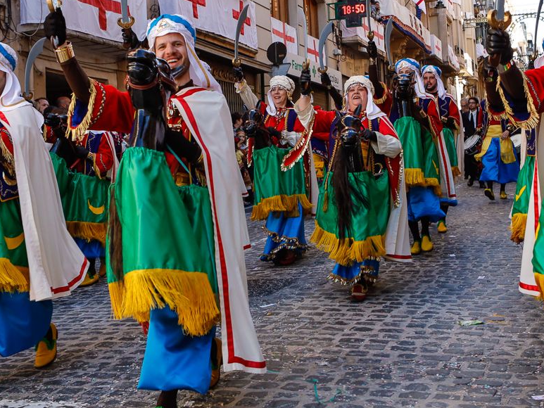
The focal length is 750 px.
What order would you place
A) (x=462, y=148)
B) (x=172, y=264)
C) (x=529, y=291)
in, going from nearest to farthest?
(x=172, y=264)
(x=529, y=291)
(x=462, y=148)

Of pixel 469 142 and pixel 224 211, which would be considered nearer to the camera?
pixel 224 211

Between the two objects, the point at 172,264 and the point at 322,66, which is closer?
the point at 172,264

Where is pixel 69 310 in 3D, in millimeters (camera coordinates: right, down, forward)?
(-1684, 881, 6407)

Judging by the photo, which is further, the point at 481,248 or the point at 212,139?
the point at 481,248

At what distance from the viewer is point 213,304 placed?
11.4 feet

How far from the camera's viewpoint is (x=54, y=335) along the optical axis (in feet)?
15.7

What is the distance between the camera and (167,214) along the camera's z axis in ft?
11.1

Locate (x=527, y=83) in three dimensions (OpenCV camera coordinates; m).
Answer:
(1.29, -0.61, 3.66)

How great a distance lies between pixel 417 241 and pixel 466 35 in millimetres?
56455

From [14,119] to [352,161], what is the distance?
9.29ft

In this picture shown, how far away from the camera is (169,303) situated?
10.8ft

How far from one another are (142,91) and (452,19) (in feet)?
167

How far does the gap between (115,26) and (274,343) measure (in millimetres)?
9608

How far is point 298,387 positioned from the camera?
392 cm

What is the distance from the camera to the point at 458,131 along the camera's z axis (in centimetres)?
1013

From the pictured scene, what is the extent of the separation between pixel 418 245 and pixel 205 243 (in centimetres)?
512

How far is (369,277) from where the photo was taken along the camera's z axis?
6152mm

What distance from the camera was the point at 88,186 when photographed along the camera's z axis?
25.7 feet

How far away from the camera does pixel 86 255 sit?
8.05m

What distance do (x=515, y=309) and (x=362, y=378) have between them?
1902 millimetres

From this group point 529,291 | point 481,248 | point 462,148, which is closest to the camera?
point 529,291

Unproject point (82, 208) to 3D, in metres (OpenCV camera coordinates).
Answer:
(-1.94, 0.04, 7.80)
